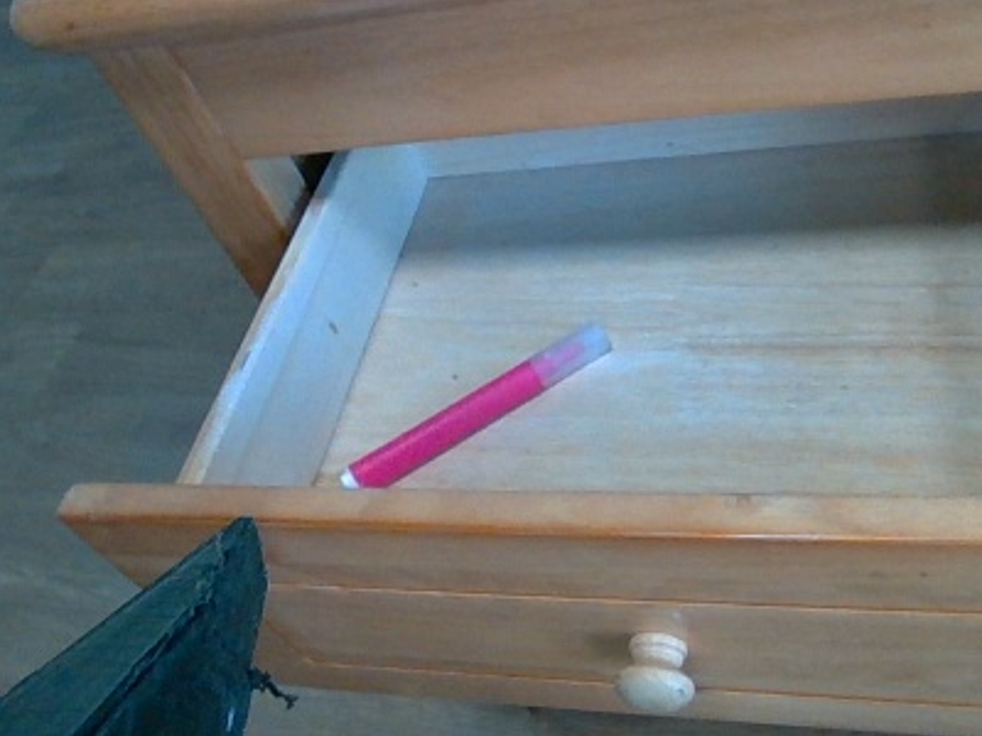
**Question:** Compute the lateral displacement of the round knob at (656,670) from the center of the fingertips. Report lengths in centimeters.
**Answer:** Close to 1.8 cm to the right.

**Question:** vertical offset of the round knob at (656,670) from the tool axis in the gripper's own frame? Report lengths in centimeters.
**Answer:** The up/down offset of the round knob at (656,670) from the tool axis, in the gripper's own frame, is 16.3 cm down.

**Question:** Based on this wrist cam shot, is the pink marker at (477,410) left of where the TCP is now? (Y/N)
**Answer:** Y

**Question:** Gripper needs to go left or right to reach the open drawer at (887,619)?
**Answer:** For the open drawer at (887,619), it's right.

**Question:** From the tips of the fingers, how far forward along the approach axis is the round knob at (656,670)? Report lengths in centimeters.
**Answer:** Around 12.3 cm forward.

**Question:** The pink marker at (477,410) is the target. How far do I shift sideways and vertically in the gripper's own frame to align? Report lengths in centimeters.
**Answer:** Move 4.7 cm to the left and 17.3 cm down.

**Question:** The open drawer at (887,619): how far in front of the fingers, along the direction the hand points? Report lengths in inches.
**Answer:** 4.6 in more.

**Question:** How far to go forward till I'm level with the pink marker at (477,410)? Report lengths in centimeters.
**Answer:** Estimated 27.1 cm.

